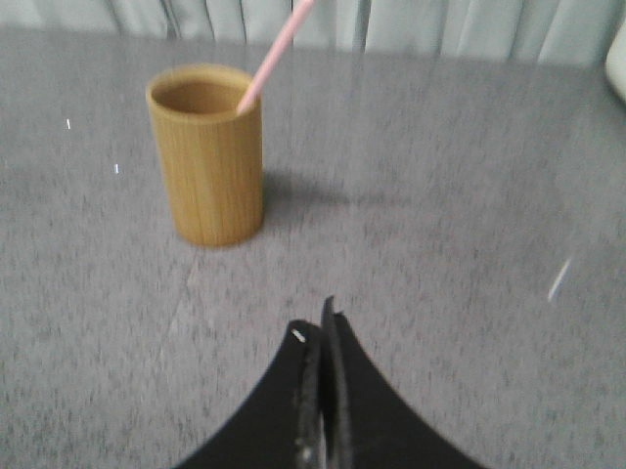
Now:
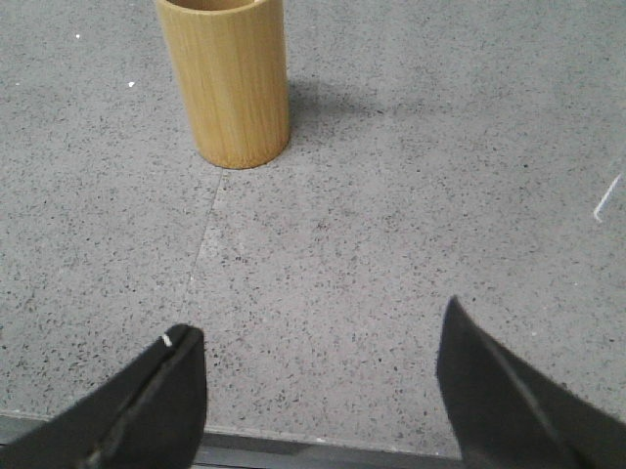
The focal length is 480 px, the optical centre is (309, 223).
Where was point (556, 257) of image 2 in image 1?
[503, 338]
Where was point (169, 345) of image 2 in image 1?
on the gripper
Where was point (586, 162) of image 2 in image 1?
[528, 253]
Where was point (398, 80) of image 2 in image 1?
[362, 174]
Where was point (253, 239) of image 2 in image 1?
[224, 315]
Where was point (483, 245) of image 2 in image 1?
[438, 326]
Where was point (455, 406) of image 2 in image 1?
on the gripper
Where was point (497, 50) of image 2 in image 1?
[449, 152]
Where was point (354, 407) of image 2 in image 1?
out of view
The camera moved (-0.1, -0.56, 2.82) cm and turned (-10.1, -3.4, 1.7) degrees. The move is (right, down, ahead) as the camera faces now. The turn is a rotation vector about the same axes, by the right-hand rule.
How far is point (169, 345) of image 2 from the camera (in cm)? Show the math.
Same point in image 1: it moves with the camera, so can't triangulate
Estimated depth ≈ 10.0 cm
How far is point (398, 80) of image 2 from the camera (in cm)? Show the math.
Same point in image 1: (362, 174)
Lens distortion: small
With the camera's turn undone = (362, 174) rotated by (10.1, 3.4, -1.7) degrees = (391, 83)
Shift in x = 391 − 398 = -7 px, too small to triangulate
Estimated depth ≈ 44.9 cm
